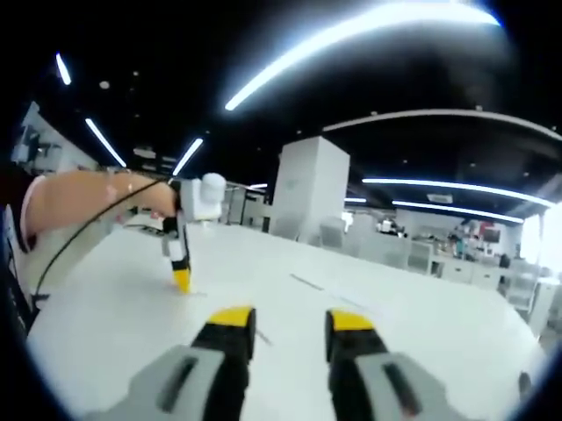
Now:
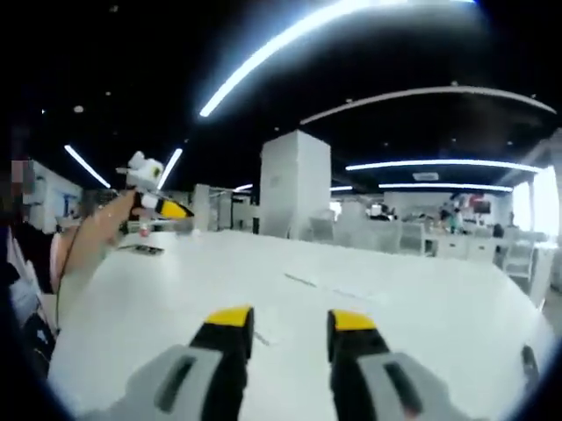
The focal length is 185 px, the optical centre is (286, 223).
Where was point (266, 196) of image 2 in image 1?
[280, 198]
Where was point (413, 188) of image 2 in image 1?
[426, 208]
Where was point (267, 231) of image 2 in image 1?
[276, 232]
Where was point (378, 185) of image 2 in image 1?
[392, 201]
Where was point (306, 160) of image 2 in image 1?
[323, 166]
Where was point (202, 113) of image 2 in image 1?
[226, 107]
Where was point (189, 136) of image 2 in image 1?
[210, 128]
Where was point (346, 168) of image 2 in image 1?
[362, 181]
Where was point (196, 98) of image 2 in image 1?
[219, 93]
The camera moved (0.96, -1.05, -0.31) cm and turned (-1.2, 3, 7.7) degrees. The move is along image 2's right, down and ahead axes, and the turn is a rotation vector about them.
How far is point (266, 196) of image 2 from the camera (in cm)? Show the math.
Match in image 1: (280, 198)
Lens distortion: small
Corrected for the turn = (280, 198) rotated by (1.2, -3, -7.7) degrees = (267, 196)
Parallax in x = 267 − 266 = 1 px, too small to triangulate
Depth ≈ 325.0 cm
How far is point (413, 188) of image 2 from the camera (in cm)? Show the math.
Match in image 1: (426, 208)
Lens distortion: too large to triangulate
Depth ≈ 430.9 cm
